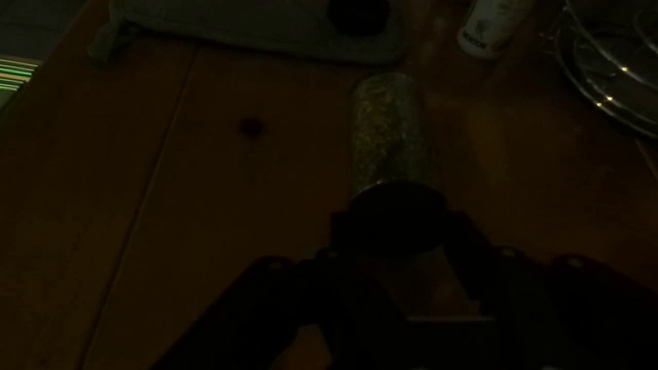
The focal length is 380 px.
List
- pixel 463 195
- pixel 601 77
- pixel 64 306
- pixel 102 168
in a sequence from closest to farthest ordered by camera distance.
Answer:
pixel 64 306 → pixel 102 168 → pixel 463 195 → pixel 601 77

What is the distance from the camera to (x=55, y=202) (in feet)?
0.56

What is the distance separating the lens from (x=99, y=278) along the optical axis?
157 mm

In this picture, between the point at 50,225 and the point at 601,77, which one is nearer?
the point at 50,225

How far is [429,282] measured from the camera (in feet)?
0.58

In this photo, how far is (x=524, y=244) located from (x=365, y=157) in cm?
10.1

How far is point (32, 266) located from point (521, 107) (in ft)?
0.94

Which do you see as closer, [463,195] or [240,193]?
[240,193]

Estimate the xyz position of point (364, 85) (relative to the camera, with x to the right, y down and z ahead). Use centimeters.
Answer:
(1.7, -5.1, 19.1)

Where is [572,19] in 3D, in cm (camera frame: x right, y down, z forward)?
(16.5, -11.5, 25.9)

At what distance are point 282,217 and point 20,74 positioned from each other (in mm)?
309

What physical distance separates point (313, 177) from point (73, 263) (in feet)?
0.37

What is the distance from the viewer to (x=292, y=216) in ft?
0.61

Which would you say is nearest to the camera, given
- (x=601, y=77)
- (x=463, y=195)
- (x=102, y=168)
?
(x=102, y=168)

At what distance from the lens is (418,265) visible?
0.18m

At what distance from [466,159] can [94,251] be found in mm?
198

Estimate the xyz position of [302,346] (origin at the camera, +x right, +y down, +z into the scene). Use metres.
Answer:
(-0.012, 0.065, 0.154)

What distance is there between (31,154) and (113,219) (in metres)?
0.06

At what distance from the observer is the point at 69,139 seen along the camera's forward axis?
0.19 meters

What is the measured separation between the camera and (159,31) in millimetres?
237

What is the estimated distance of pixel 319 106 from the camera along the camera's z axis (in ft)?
0.76

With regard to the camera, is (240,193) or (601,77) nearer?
(240,193)

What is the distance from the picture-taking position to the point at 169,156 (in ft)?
0.64
